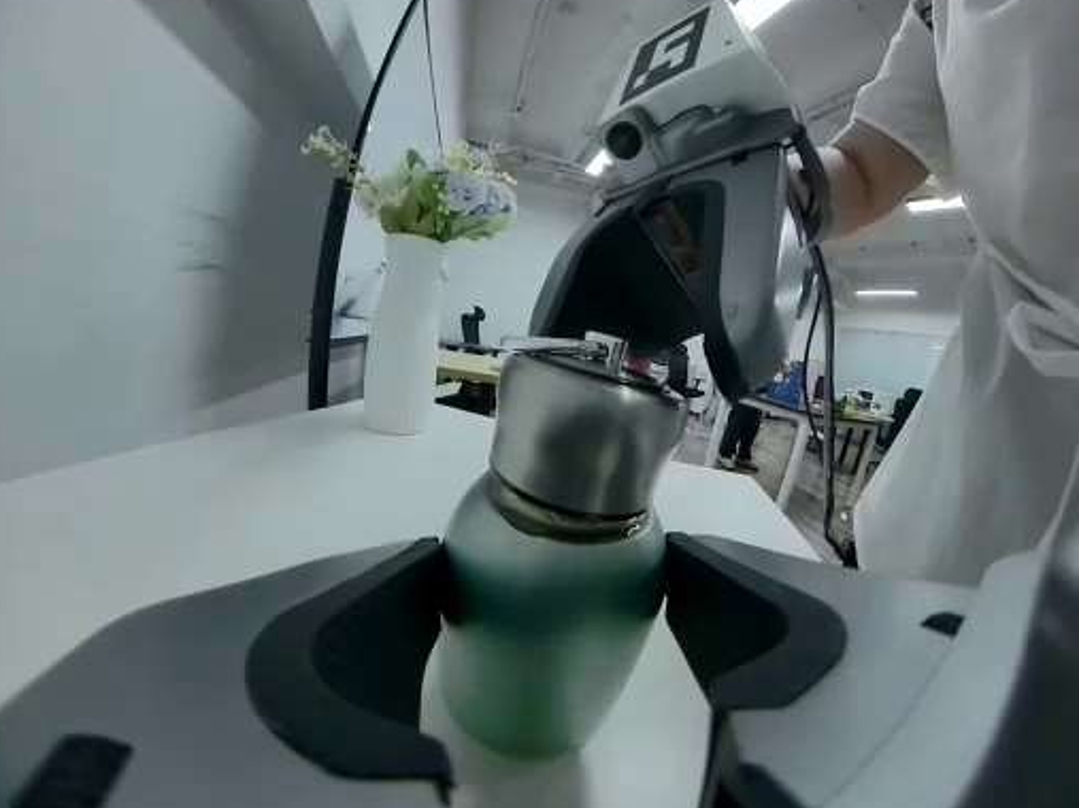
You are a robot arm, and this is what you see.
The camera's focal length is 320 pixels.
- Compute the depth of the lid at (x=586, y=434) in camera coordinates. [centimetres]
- It's 8.1 cm away.
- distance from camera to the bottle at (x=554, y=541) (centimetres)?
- About 8.4 cm from the camera.
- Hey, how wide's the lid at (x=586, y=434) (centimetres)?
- Around 5.0 cm, I'd say.
